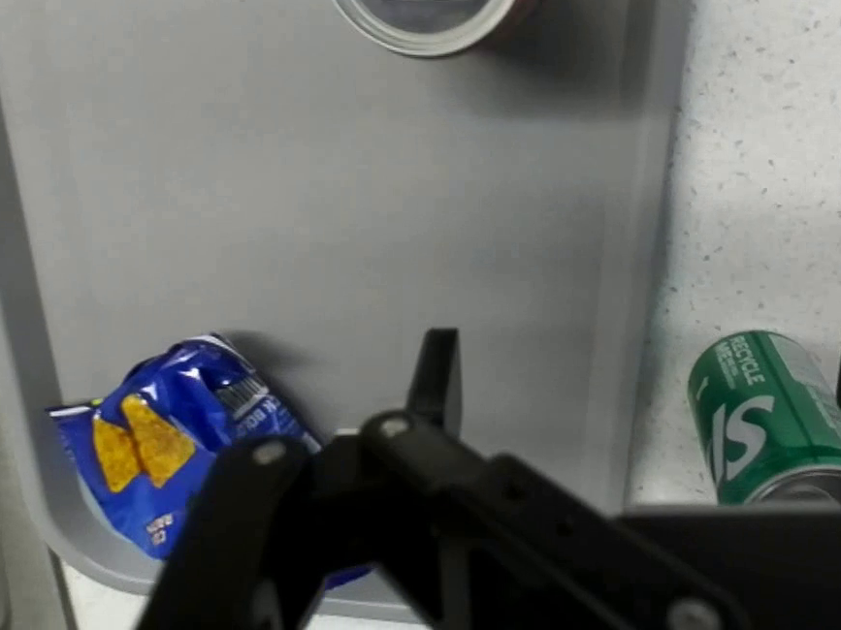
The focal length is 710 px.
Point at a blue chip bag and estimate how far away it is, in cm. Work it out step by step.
Location: (173, 447)
Opposite edges: (92, 496), (259, 375)
Size in the image = √((259 - 92)² + (496 - 375)²) = 206 px
Physical size ≈ 9.8 cm
Depth = focal length × physical size / size in the image = 710 × 9.8 / 206 = 33.8 cm
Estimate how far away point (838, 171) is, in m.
0.289
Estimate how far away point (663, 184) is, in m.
0.297
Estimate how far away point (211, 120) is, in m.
0.301
